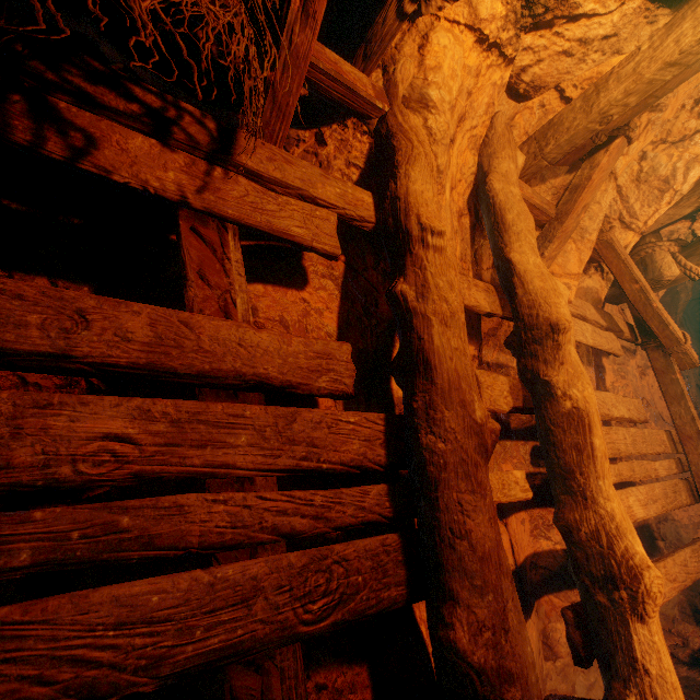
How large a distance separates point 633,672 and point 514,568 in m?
0.99

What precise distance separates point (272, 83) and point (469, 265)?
1.89 metres

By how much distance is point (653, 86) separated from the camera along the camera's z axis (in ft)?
7.66

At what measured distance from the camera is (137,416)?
40.8 inches

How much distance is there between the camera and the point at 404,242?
1.75 metres

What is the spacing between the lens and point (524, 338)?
2359 mm

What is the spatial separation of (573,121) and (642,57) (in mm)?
461

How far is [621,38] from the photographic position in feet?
8.21

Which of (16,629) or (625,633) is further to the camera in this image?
(625,633)

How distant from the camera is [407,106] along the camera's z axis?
6.99ft

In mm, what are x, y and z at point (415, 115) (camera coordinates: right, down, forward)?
(397, -1432, 2137)

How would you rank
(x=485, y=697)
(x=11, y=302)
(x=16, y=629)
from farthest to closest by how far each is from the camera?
1. (x=485, y=697)
2. (x=11, y=302)
3. (x=16, y=629)

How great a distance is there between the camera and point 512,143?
2.81 metres

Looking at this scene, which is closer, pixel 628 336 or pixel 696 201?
pixel 696 201

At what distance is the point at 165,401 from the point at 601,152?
367 cm

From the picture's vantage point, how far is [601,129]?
279cm

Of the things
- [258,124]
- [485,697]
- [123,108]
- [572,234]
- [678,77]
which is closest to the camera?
[485,697]

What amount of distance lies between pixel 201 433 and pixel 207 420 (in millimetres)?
44

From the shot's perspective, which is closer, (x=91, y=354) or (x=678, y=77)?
(x=91, y=354)

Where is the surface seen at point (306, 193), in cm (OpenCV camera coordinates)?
(-22, -78, 175)

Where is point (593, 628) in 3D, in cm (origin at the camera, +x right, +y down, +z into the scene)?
(127, 145, 182)

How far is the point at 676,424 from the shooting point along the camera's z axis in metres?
3.68

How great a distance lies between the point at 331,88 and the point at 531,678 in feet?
9.22
